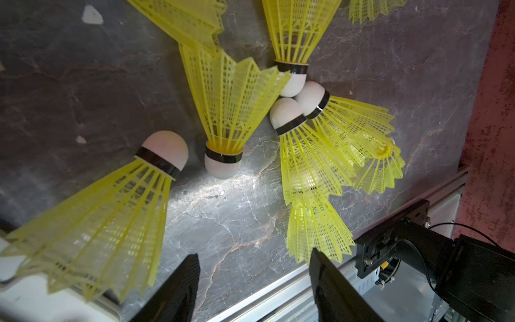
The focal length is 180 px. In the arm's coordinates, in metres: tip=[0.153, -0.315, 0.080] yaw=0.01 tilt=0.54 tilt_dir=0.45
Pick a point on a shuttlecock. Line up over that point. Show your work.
Shuttlecock: at (297, 19)
Where the gripper would land: (216, 204)
Gap right in the picture ≈ 0.048 m
Gap up in the picture ≈ 0.125 m
Picture right, in the arm's axes = (cos(yaw), sin(yaw)) = (cos(0.01), sin(0.01)) = (1.000, 0.010)
Picture up, in the arm's axes = (-sin(yaw), cos(yaw)) = (-0.010, 1.000)
Move = gap right × picture right + gap up × picture up = 0.048 × (1.000, 0.010) + 0.125 × (-0.010, 1.000) = (0.047, 0.125) m
New position = tip + move = (0.153, -0.315) + (0.047, 0.125) = (0.200, -0.190) m
Distance to move = √(0.047² + 0.125²) = 0.134 m
Already lined up (within 0.02 m)? 0.134 ≥ 0.02, so no
